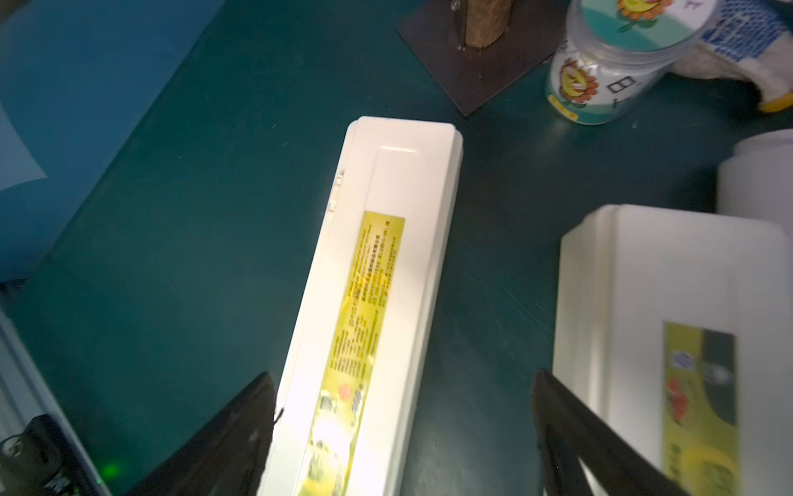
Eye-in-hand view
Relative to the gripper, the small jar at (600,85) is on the right.
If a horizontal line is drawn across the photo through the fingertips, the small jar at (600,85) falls above it.
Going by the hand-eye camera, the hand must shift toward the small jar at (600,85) up.
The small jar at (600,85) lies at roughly 218mm from the camera.
